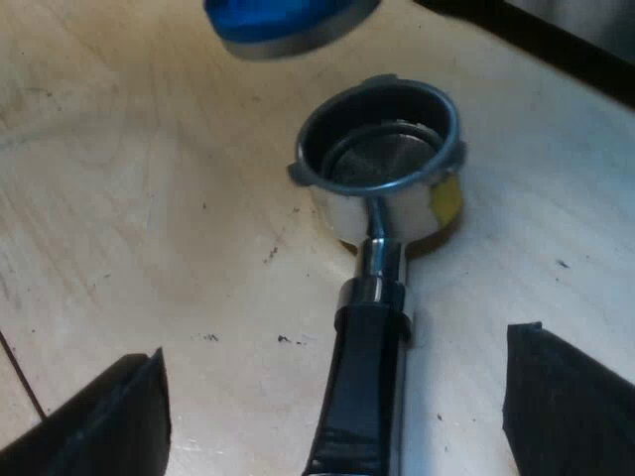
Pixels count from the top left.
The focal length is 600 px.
Calculate the distance from the surface at x=384, y=169 to the surface at x=613, y=146. Measure in inches.
3.8 inches
How much distance separates the camera from the surface at x=571, y=100 (inches)?
10.4 inches
If I drew a straight line from the surface at x=571, y=100 to the surface at x=388, y=86, how long would it be (inches)?
3.5 inches
Depth reading at the surface at x=384, y=169 (inches)?
9.1 inches
Distance from camera to the surface at x=129, y=138: does it exceed 22 inches?
No
